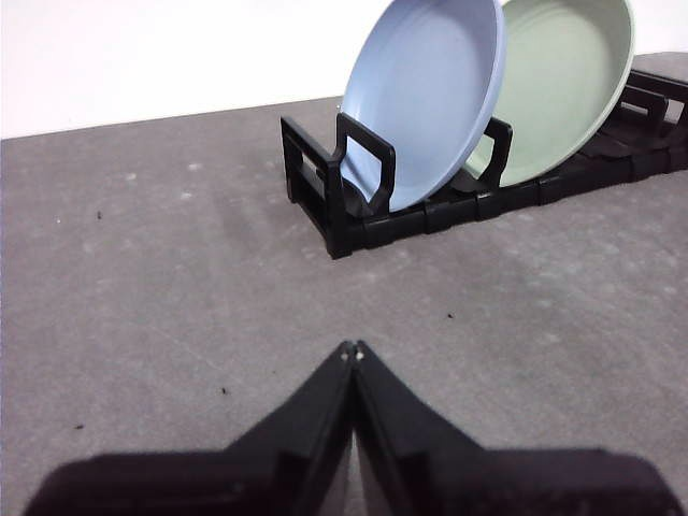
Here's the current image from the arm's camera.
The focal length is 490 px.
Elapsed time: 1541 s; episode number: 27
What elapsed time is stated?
1541 s
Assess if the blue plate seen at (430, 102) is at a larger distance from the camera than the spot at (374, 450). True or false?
true
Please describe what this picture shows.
A light blue plate and a pale green plate stand in a black rack on a grey surface, with dark gripper fingers visible at the bottom edge.
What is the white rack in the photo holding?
The rack is black; it holds plates.
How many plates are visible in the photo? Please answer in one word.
Two
